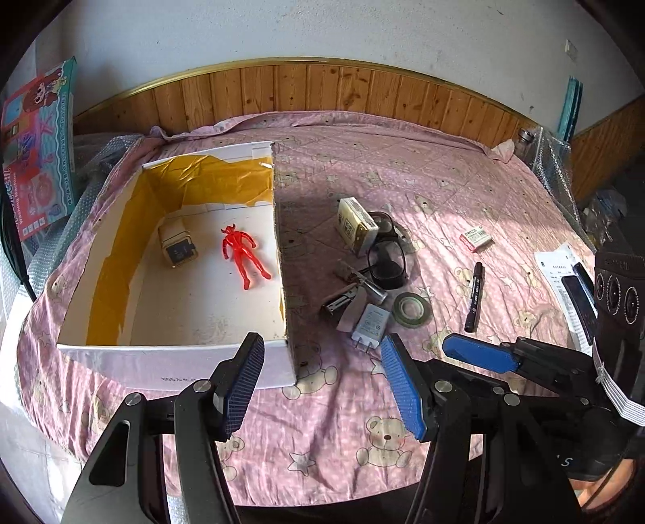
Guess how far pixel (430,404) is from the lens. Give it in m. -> 0.067 meters
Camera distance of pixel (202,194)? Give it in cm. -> 35.6 centimeters
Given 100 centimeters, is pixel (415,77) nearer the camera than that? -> yep
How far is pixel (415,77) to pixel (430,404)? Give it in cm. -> 80.5 centimeters
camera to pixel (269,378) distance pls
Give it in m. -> 0.199 meters
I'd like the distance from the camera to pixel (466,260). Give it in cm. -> 35.5 centimeters
